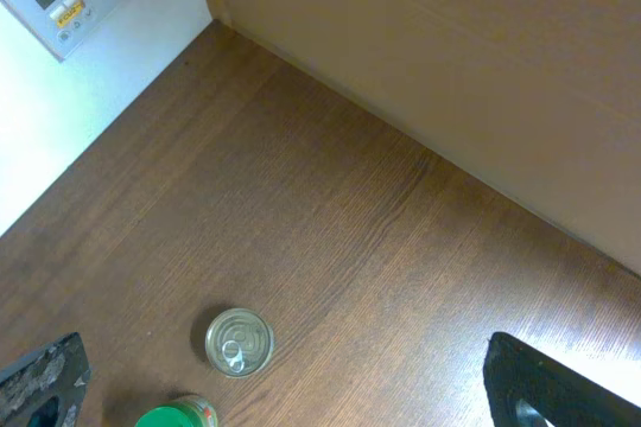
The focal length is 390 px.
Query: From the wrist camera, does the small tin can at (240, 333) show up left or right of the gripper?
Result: left
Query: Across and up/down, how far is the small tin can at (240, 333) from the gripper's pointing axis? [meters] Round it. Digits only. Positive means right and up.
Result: -0.06, -0.24
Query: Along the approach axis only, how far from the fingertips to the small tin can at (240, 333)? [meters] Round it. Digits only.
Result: 0.27
